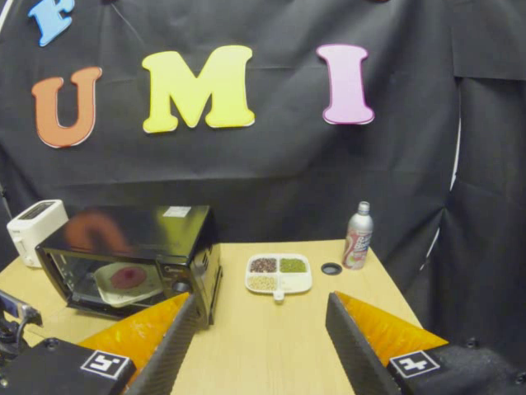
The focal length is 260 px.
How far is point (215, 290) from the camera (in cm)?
53.0
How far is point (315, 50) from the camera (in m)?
0.66
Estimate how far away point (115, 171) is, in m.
0.73
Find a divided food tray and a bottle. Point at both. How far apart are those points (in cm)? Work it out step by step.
Divided food tray: pixel (290, 282), depth ~ 57.0 cm
Bottle: pixel (359, 226), depth ~ 58.5 cm
Difference across the image ~ 21.8 cm
Depth difference = 58.5 - 57.0 = 1.5 cm
Distance = sqrt(difference across the image**2 + depth difference**2) = sqrt(21.8**2 + 1.5**2) = 21.9 cm
